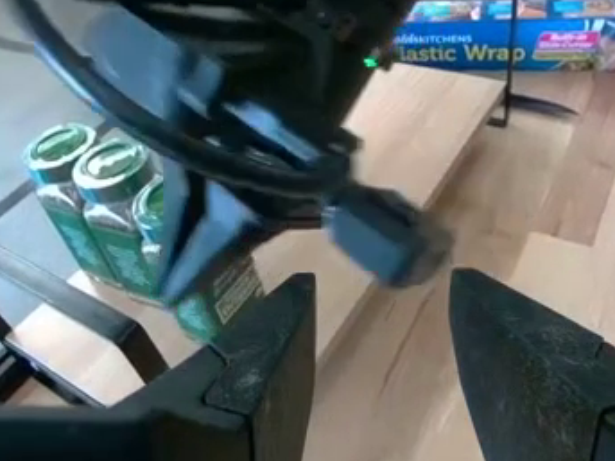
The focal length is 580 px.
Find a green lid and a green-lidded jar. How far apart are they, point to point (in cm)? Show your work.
Green lid: pixel (56, 149), depth ≈ 34.2 cm
Green-lidded jar: pixel (112, 171), depth ≈ 31.7 cm
Gap in the image plane ≈ 4.5 cm
Depth gap = 34.2 − 31.7 = 2.5 cm
Distance = √(gap in the image plane² + depth gap²) = √(4.5² + 2.5²) = 5.1 cm
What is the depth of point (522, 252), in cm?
43.0
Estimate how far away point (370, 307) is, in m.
0.41
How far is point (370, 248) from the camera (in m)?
0.19
